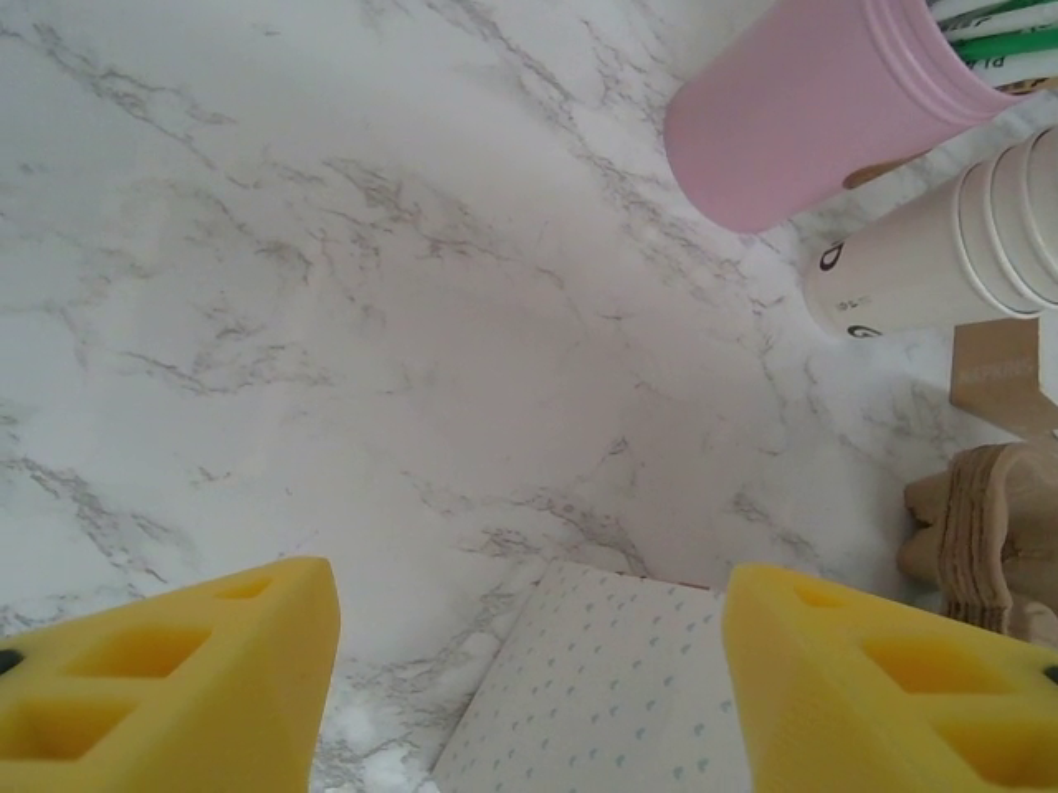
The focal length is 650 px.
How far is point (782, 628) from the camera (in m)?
0.074
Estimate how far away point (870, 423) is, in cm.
42.6
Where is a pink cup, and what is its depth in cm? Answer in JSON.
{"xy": [832, 90], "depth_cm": 29.4}
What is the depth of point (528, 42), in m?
0.361
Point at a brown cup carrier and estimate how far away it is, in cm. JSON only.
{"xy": [982, 546], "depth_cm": 35.0}
